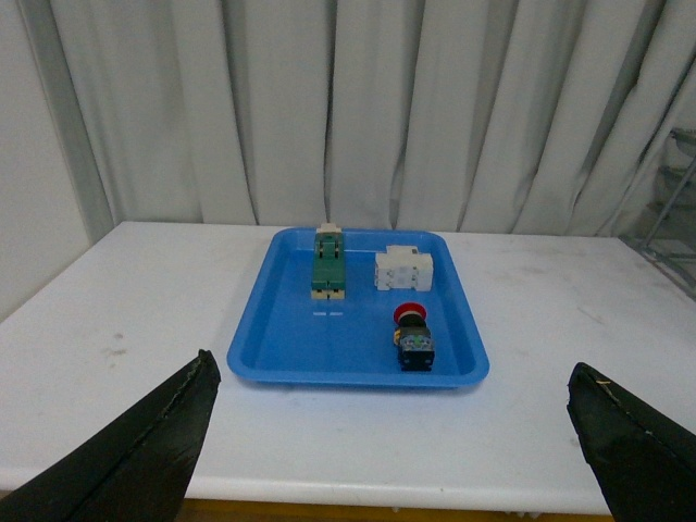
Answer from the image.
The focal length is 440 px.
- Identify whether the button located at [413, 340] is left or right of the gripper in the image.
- Should be right.
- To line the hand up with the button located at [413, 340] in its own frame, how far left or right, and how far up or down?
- Shift 6.1 centimetres to the right and 22.6 centimetres down.
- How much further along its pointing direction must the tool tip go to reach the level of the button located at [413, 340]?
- I'd say 28.0 centimetres.
